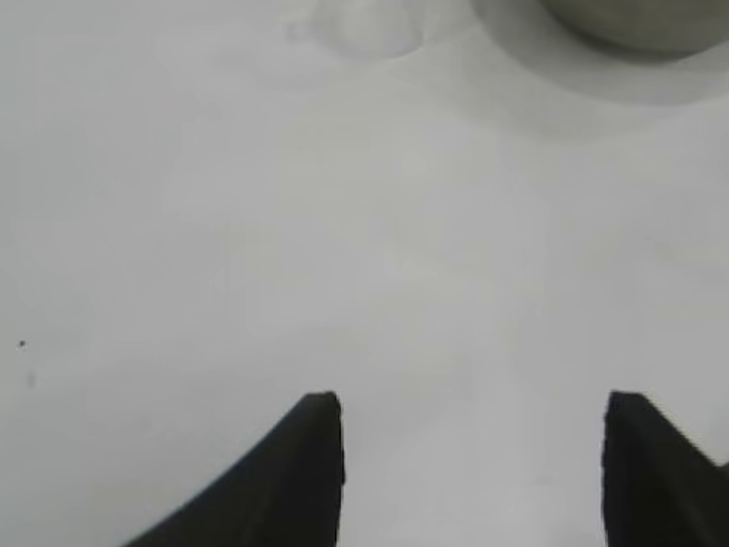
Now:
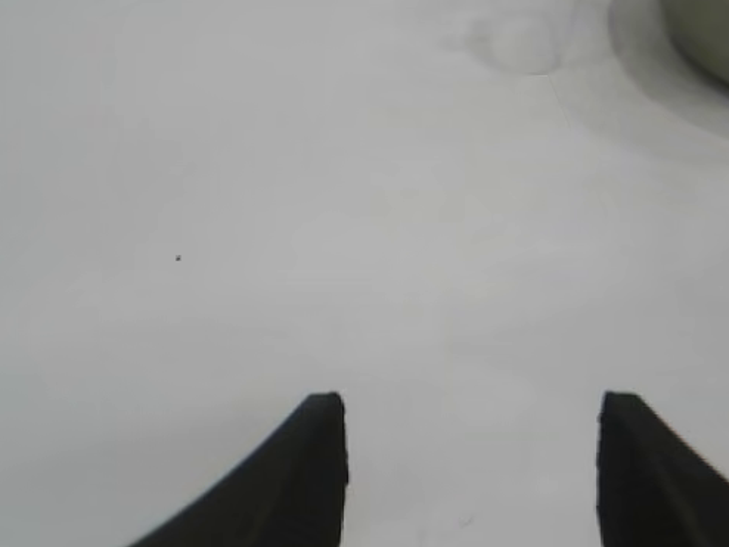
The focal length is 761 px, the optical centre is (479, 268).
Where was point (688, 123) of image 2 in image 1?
[565, 92]
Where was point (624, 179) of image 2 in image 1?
[505, 169]
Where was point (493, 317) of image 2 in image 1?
[384, 353]
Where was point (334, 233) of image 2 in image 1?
[196, 284]
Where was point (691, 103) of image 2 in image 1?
[565, 69]
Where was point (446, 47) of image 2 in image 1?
[291, 37]
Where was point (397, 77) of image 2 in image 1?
[240, 82]
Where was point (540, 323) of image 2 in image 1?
[434, 351]
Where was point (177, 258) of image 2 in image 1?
[22, 343]
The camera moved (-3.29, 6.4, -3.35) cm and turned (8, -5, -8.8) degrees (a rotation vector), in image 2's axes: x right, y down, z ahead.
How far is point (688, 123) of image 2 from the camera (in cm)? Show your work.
Match in image 1: (565, 92)
Lens distortion: small
Without the rotation = (565, 92) rotated by (-8, 5, 8.8) degrees = (648, 219)
Shift in y = 219 - 123 = 96 px
Pixels from centre = 219 - 268 = -49 px
Depth = (focal length * move down - pixels from centre * move ahead) / shift = (761 * 6.4 - (-49) * (-3.35)) / 96 = (4870.4 - 164.15) / 96 = 4706.25 / 96 = 49.0 cm
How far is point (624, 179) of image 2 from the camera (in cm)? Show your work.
Match in image 1: (505, 169)
Lens distortion: small
Without the rotation = (505, 169) rotated by (-8, 5, 8.8) degrees = (578, 285)
Shift in y = 285 - 179 = 106 px
Pixels from centre = 285 - 268 = 17 px
Depth = (focal length * move down - pixels from centre * move ahead) / shift = (761 * 6.4 - 17 * (-3.35)) / 106 = (4870.4 - (-56.95)) / 106 = 4927.35 / 106 = 46.5 cm
